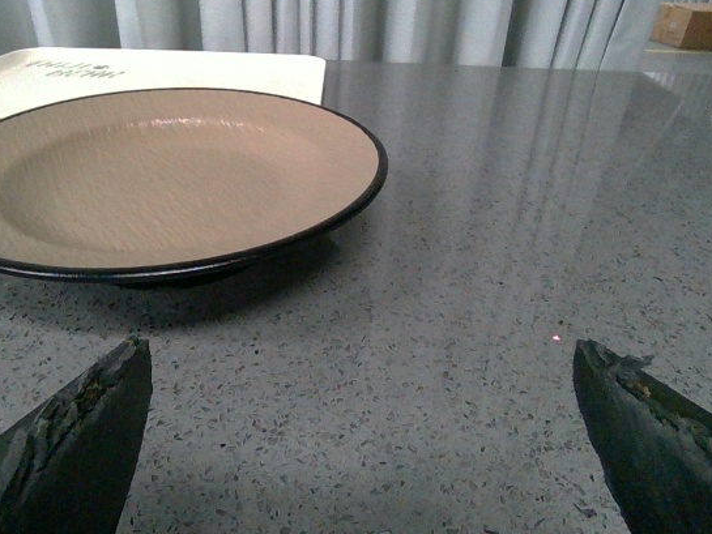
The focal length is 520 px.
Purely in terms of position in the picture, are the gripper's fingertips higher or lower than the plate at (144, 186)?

Lower

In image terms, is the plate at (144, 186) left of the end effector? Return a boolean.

True

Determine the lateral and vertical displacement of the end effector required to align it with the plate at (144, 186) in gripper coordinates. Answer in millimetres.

Left: 100 mm and down: 51 mm

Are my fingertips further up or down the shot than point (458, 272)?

Down

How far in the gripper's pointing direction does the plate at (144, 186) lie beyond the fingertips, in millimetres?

About 189 mm

